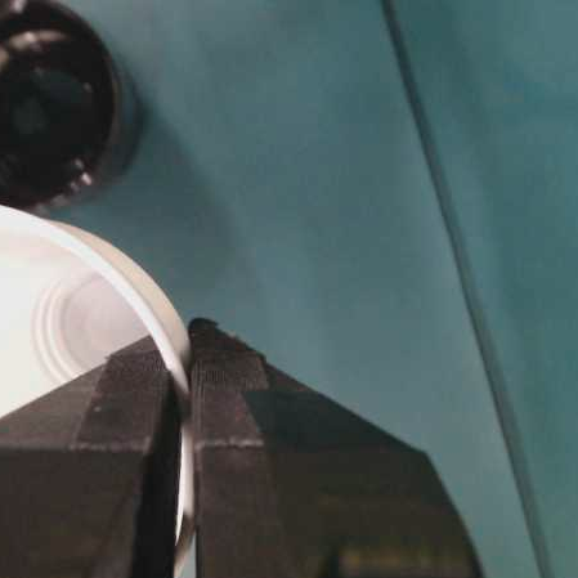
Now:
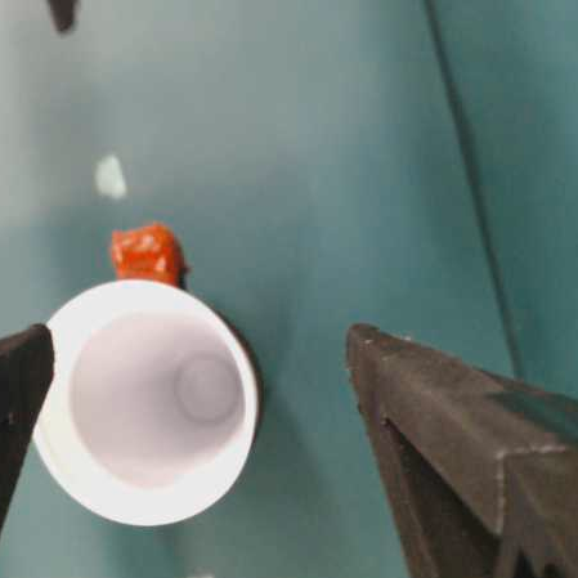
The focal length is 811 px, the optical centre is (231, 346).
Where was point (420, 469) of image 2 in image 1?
on the gripper
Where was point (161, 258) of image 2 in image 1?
out of view
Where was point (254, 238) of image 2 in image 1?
out of view
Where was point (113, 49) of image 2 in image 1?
out of view
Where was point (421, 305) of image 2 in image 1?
[308, 21]
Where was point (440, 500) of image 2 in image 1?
on the gripper
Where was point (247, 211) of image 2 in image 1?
out of view
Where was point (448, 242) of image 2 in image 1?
out of view
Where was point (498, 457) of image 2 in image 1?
on the gripper
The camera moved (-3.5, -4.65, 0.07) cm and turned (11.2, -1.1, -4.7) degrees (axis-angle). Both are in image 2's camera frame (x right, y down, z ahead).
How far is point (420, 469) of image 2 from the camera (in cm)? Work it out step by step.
In image 1: it moves with the camera, so can't triangulate
Depth ≈ 10.4 cm
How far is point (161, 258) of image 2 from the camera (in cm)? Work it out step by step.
In image 1: out of view, so can't triangulate
Depth ≈ 28.8 cm
